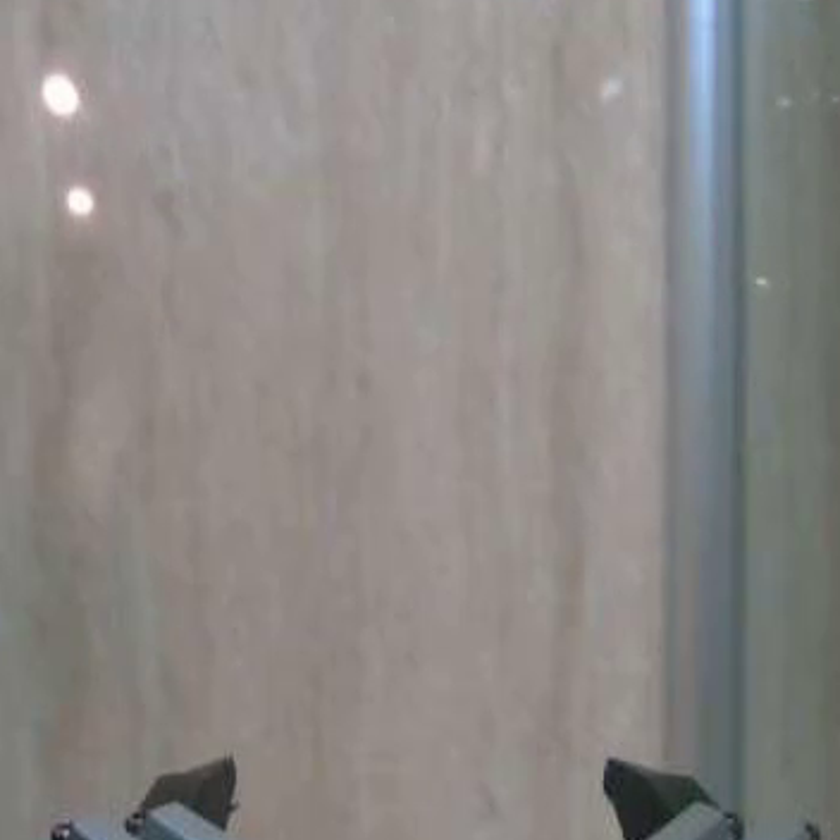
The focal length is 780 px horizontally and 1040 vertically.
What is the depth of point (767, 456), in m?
0.562
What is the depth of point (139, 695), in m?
0.461
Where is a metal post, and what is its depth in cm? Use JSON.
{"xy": [702, 347], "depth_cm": 54.5}
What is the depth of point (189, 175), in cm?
46.8
